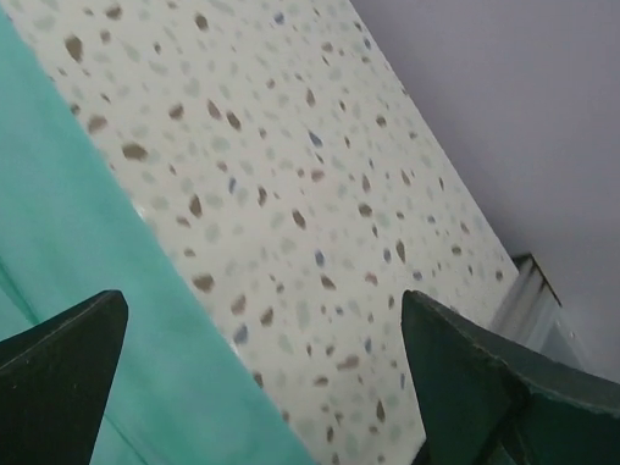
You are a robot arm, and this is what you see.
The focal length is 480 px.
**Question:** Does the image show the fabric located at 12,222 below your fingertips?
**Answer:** No.

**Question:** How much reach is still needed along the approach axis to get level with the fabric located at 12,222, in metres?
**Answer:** Approximately 0.143 metres.

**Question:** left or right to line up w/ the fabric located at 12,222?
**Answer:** Left.

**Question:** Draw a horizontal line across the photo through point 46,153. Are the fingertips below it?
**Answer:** Yes.

